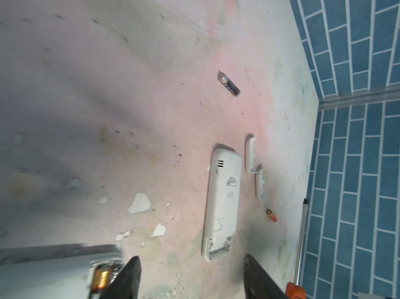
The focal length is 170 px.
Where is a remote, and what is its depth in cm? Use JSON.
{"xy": [33, 280], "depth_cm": 10.2}
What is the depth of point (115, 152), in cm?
13.7
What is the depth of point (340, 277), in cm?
53.3
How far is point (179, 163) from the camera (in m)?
0.18
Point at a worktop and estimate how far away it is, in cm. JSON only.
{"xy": [59, 103], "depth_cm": 11.1}
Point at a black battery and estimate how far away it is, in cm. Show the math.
Position in the image: (229, 83)
Endpoints: (217, 73), (238, 95)
Size in the image = sqrt((238 - 217)**2 + (95 - 73)**2) = 30 px
Physical size ~ 4.1 cm
Distance from the camera = focal length * physical size / size in the image = 170 * 4.1 / 30 = 23.2 cm
